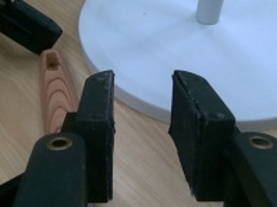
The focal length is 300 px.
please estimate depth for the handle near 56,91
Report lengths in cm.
18.6 cm
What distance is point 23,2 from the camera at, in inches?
8.3 in
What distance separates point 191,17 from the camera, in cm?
24.8 cm
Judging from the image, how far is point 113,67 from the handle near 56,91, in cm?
4.4 cm
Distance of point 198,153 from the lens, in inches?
3.2 in
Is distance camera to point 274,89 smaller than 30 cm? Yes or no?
yes
